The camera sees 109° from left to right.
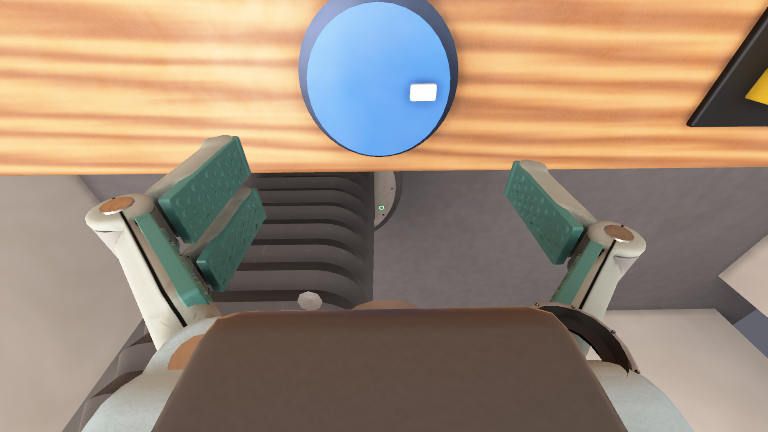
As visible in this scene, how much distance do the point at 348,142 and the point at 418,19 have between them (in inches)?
4.05

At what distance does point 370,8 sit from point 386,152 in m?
0.104

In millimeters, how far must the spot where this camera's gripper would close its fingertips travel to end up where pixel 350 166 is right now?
161

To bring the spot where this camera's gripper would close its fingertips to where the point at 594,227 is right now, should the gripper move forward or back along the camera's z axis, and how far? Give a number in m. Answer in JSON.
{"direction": "back", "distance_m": 0.043}

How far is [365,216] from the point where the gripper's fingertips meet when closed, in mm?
453

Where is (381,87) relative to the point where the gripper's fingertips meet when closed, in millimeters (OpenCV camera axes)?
(-1, -81, 81)

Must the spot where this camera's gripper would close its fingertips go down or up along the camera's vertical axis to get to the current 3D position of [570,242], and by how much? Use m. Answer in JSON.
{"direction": "down", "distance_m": 0.027}

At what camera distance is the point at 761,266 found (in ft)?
4.690

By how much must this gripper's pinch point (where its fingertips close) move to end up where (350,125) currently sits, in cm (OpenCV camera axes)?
(-2.7, -5.8, 9.9)

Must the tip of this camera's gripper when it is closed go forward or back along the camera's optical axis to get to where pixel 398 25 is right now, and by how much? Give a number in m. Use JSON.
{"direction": "forward", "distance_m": 0.056}

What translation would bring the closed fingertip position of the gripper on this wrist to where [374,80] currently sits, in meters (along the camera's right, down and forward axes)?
(-0.006, -0.085, 0.078)

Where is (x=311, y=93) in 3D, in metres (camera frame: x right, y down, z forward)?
(-0.056, -0.095, 0.214)

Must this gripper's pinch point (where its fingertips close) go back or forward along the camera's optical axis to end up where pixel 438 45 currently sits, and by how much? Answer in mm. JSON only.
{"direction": "forward", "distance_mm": 64}

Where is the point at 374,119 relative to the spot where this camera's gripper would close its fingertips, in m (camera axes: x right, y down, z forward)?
(-0.007, -0.062, 0.096)

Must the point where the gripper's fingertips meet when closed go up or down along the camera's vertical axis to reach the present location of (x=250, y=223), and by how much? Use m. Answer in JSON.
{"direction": "down", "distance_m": 0.021}

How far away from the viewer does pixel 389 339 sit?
2.1 cm

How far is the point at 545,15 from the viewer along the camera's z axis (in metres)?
0.208

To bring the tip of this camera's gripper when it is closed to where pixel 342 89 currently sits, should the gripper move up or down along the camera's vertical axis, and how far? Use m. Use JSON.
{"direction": "up", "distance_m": 0.080}

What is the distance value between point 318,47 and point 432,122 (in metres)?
0.102

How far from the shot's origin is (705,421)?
1359 millimetres
